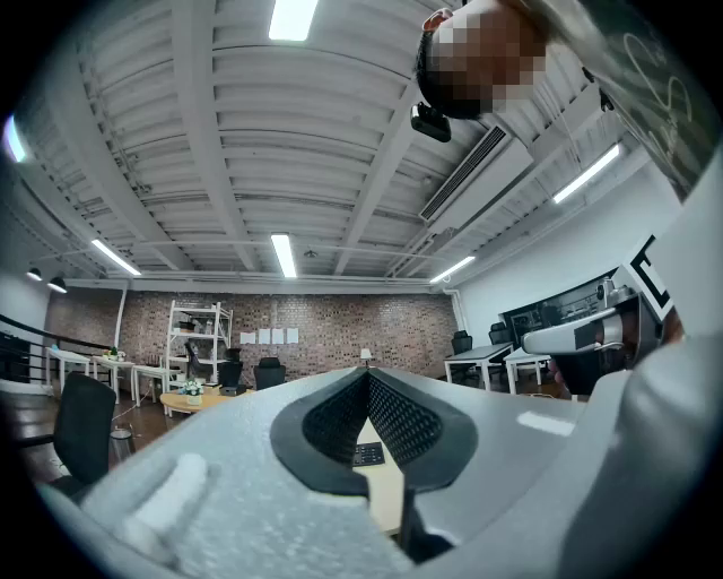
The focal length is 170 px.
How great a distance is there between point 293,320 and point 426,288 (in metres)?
3.485

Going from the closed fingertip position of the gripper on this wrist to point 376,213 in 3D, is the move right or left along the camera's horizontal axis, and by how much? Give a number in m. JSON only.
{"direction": "right", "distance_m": 0.156}

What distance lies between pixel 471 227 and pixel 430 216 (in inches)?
35.71

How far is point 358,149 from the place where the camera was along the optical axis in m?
1.413

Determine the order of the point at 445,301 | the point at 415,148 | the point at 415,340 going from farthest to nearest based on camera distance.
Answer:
1. the point at 445,301
2. the point at 415,340
3. the point at 415,148

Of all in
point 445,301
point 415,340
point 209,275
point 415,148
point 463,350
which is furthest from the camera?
point 445,301

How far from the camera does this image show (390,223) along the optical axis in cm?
259.6

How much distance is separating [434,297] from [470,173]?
370.3 centimetres

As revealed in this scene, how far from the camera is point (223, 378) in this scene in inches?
61.23

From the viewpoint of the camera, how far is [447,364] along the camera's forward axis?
2.572 m

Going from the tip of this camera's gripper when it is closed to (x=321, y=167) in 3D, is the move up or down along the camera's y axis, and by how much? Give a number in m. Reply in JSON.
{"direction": "up", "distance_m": 1.299}

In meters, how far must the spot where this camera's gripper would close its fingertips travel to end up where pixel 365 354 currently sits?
3.373

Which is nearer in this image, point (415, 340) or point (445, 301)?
point (415, 340)

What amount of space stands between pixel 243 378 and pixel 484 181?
4658 millimetres

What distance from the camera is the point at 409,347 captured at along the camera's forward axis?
3.864 metres

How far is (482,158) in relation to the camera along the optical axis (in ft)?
4.069

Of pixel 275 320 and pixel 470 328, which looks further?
pixel 470 328

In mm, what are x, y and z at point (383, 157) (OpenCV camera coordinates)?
(167, -1168, 1352)

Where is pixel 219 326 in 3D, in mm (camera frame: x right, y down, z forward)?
(-2501, 714, 2365)

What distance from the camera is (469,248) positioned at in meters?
3.609

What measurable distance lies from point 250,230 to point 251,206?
1.728 feet

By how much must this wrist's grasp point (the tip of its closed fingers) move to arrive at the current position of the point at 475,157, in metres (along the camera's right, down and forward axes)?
(1.083, -1.319, 1.178)

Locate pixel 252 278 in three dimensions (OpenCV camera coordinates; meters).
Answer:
(-2.163, -0.116, 2.922)

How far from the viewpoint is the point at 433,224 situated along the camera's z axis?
2235 mm

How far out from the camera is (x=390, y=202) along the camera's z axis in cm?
218.0

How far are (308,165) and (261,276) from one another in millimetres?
2217

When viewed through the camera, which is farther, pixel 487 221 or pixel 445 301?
pixel 445 301
